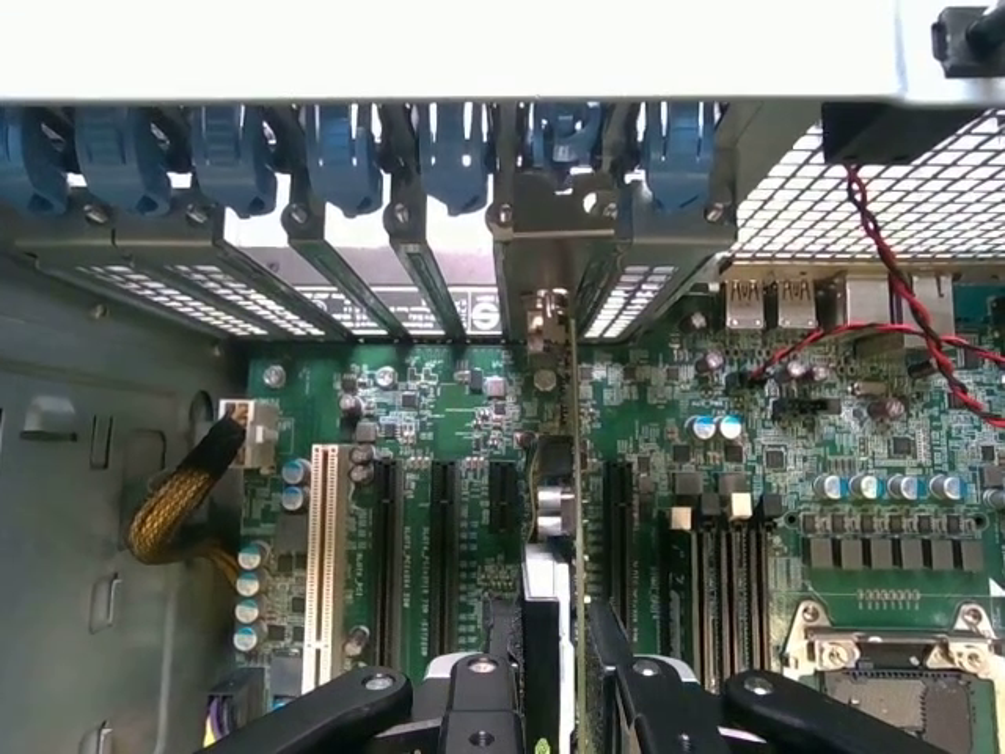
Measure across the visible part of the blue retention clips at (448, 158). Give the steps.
Physical size ≈ 1.2 cm
Edge pixels: (422, 161), (486, 156)
Size in pixels = sqrt((486 - 422)^2 + (161 - 156)^2) = 64 px
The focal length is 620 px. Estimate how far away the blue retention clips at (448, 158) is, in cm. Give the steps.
Distance from the camera = focal length * physical size / size in pixels = 620 * 1.2 / 64 = 11.6 cm
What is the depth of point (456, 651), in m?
0.215
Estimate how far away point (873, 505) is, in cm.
21.9
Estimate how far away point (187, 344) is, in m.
0.201
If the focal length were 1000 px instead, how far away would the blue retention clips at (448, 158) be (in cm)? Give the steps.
Distance from the camera = focal length * physical size / size in pixels = 1000 * 1.2 / 64 = 18.8 cm
